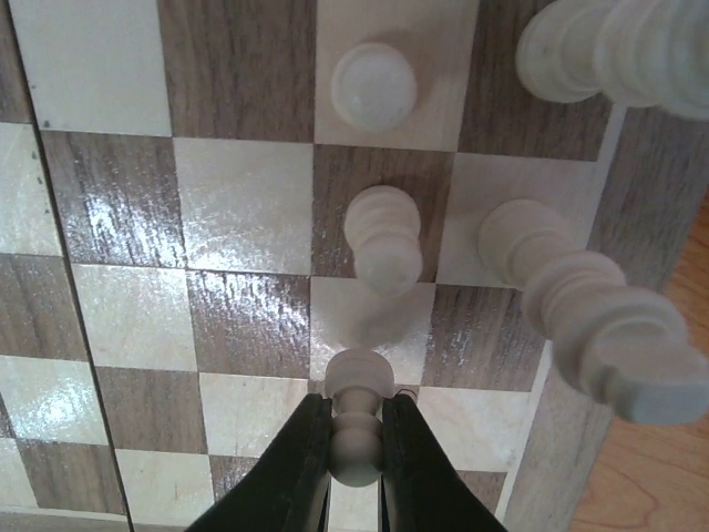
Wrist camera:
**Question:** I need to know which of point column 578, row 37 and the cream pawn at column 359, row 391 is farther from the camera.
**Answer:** the cream pawn at column 359, row 391

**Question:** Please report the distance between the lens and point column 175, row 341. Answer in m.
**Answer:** ~0.112 m

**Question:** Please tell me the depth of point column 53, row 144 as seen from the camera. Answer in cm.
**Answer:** ~9.1 cm

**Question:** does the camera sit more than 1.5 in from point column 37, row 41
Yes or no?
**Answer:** yes

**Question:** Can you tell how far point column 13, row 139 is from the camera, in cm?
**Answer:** ~9.1 cm

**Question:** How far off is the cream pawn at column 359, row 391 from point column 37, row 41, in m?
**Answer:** ~0.094 m

